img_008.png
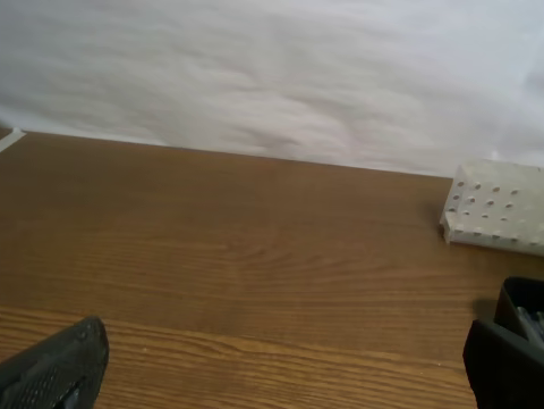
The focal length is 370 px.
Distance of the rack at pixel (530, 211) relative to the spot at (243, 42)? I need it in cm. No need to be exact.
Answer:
Just about 45 cm.
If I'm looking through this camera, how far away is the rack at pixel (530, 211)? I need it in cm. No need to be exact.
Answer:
That's 43 cm.
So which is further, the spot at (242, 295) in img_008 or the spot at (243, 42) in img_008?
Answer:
The spot at (243, 42) in img_008 lies farther out.
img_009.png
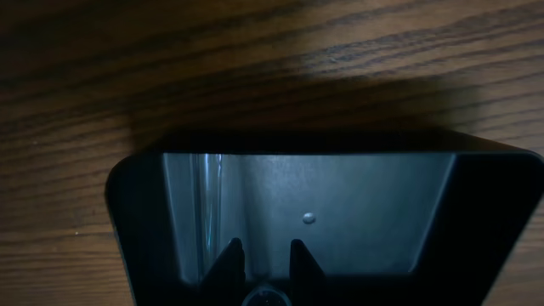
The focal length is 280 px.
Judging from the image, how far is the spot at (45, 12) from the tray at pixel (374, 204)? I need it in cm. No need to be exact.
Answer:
About 19 cm.
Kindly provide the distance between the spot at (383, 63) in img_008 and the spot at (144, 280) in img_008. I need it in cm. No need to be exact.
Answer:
About 45 cm, straight-line.
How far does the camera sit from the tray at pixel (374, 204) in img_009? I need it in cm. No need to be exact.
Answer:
Its depth is about 16 cm.
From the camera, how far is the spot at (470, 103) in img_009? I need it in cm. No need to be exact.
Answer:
I'd say 15 cm.
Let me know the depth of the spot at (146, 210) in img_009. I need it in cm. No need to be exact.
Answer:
I'd say 13 cm.
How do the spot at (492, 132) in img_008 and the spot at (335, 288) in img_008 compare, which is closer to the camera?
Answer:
Looks like the spot at (335, 288) in img_008.
